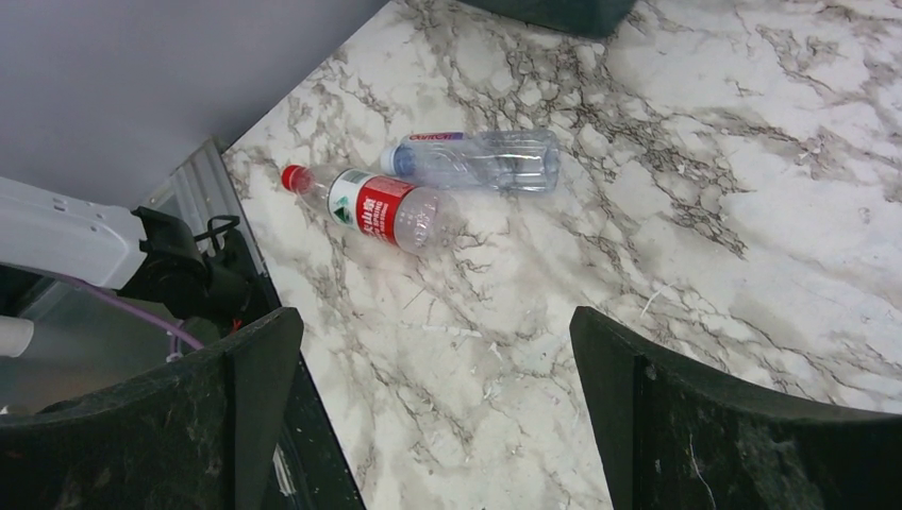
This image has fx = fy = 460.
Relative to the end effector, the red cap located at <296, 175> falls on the left.
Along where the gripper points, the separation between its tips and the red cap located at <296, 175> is 12.8in.
